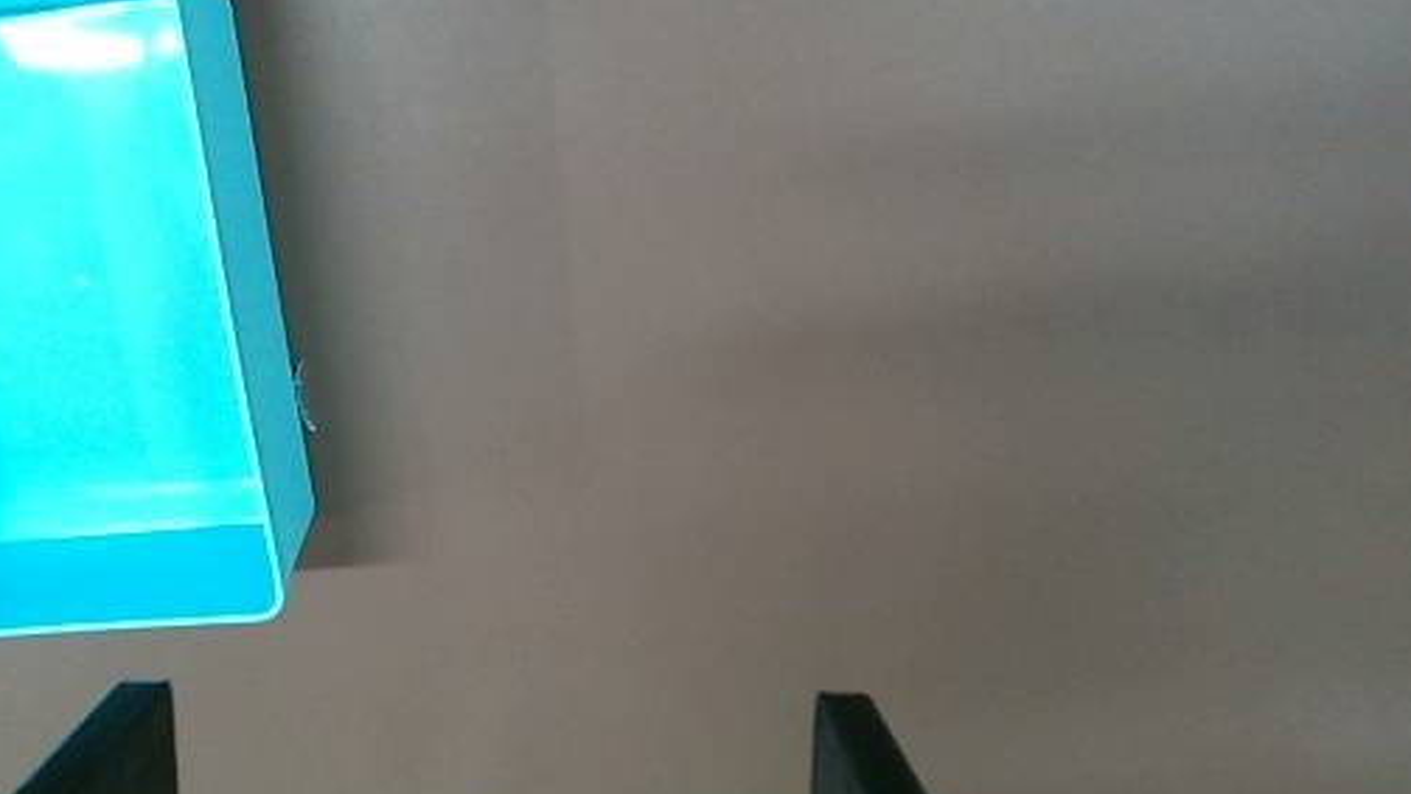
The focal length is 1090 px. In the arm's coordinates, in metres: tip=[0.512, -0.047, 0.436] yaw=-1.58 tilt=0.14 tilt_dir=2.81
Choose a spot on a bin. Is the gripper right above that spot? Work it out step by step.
Bin: at (248, 279)
Spot straight below the gripper: (581, 280)
Offset right in the picture: about -0.166 m
Offset up in the picture: about 0.012 m
Picture right, in the arm's axes = (cos(yaw), sin(yaw)) = (cos(-1.58), sin(-1.58)) = (-0.009, -1.000)
Picture up, in the arm's axes = (-sin(yaw), cos(yaw)) = (1.000, -0.009)
Move = offset right * picture right + offset up * picture up = -0.166 * (-0.009, -1.000) + 0.012 * (1.000, -0.009) = (0.013, 0.166) m
New position = tip + move = (0.512, -0.047) + (0.013, 0.166) = (0.525, 0.119) m
Length of the move = sqrt(0.013^2 + 0.166^2) = 0.167 m
Lined up (within 0.02 m)? 0.167 >= 0.02, so no
